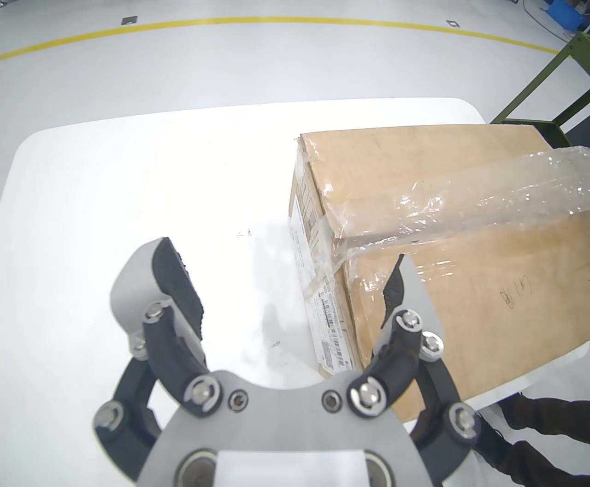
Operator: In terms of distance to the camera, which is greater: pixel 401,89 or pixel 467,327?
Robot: pixel 401,89
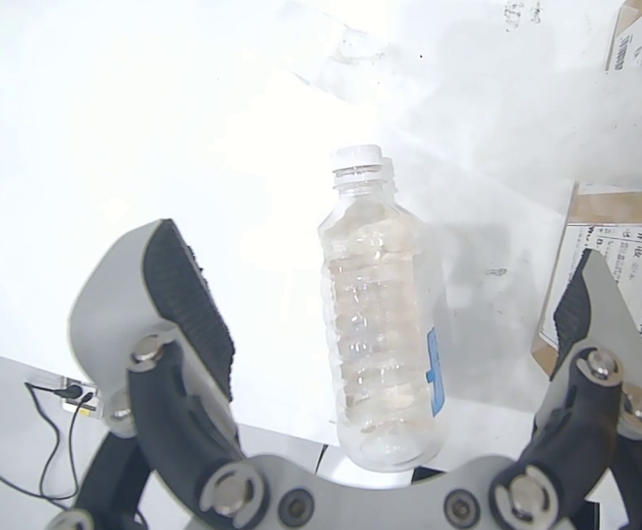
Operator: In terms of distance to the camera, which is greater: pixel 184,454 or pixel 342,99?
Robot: pixel 342,99
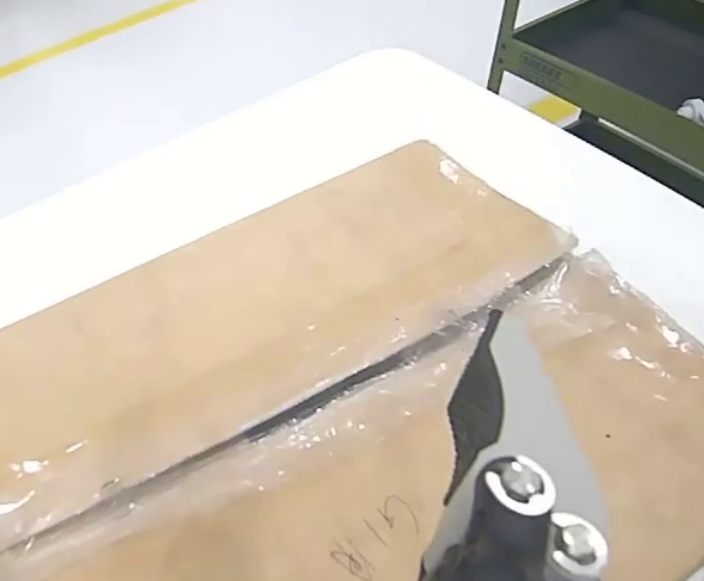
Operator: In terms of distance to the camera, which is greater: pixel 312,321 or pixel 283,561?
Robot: pixel 312,321
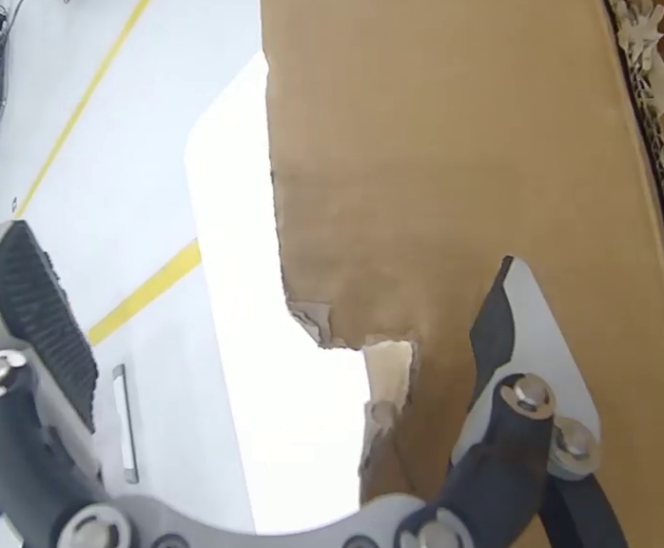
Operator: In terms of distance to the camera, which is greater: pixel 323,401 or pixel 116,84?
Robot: pixel 116,84
